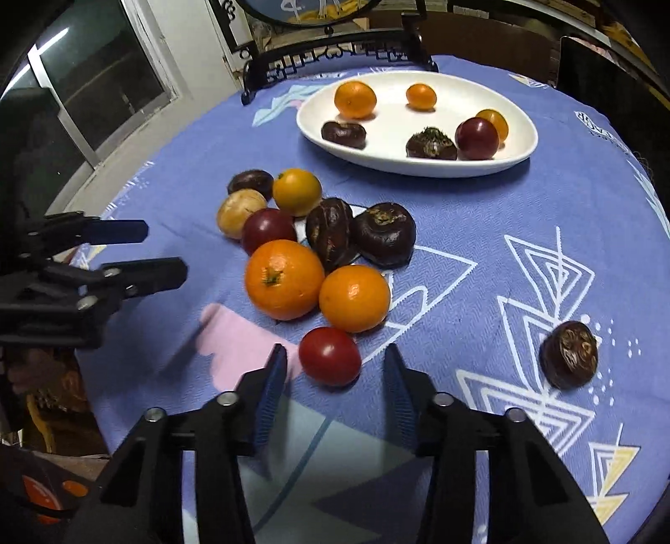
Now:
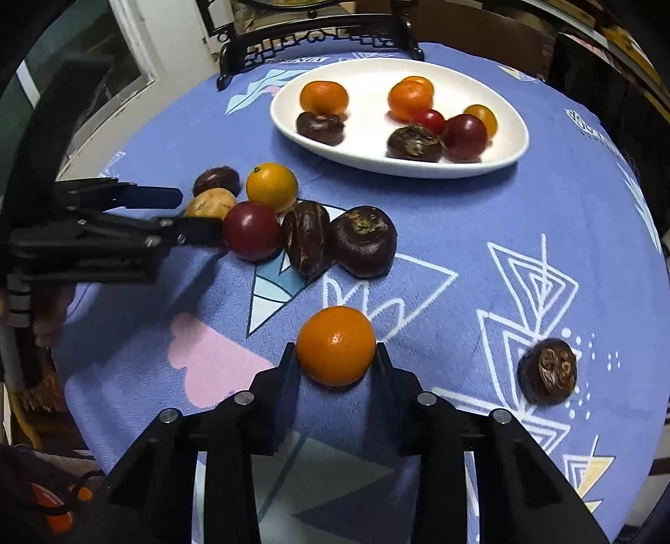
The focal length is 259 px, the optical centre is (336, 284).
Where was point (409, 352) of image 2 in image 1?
[433, 335]
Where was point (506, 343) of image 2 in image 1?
[526, 327]
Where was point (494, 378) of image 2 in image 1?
[517, 361]
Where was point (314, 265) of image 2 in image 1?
[340, 254]
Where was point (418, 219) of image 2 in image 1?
[436, 214]
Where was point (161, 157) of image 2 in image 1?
[190, 166]
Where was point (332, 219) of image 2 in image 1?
[355, 215]
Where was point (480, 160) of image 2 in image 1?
[492, 159]
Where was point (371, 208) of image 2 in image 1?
[391, 203]
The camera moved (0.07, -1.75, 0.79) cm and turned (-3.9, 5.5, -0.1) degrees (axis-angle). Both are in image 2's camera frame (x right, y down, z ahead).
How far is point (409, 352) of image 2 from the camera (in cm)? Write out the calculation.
In image 1: (433, 335)
Lens distortion: small
With the camera's turn undone = (433, 335) rotated by (3.9, -5.5, 0.1) degrees = (405, 316)
Disparity in y = 316 - 352 = -36 px
Pixels from centre = 316 - 284 = 32 px
Depth = (focal length * move down - pixels from centre * move ahead) / disparity = (259 * (-1.75) - 32 * 0.79) / (-36) = (-453.25 - 25.28) / (-36) = -478.53 / (-36) = 13.3 cm
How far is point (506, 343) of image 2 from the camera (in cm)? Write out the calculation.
In image 1: (526, 327)
Lens distortion: too large to triangulate
Estimated depth ≈ 12.4 cm
